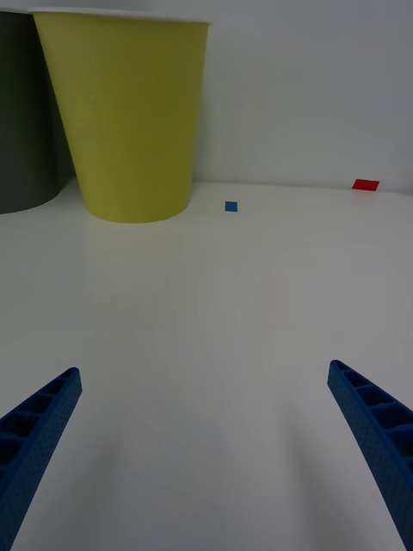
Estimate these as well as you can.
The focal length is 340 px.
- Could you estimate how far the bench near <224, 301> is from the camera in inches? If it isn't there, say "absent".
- About 12.8 in.
